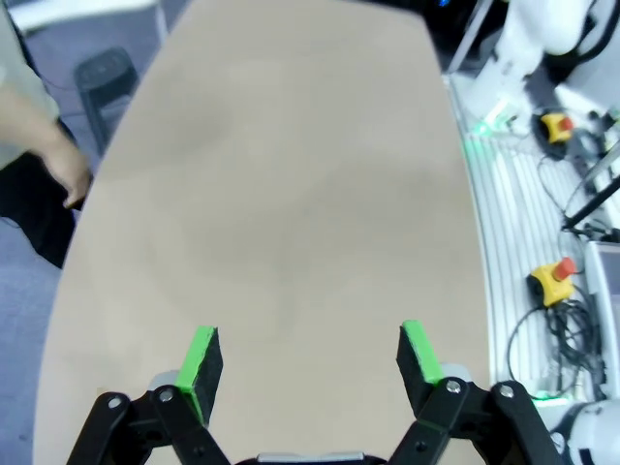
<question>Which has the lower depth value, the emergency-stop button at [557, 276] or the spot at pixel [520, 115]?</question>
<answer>emergency-stop button at [557, 276]</answer>
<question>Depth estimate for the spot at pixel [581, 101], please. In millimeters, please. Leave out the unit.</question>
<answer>949</answer>
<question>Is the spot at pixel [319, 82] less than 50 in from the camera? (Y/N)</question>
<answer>Y</answer>
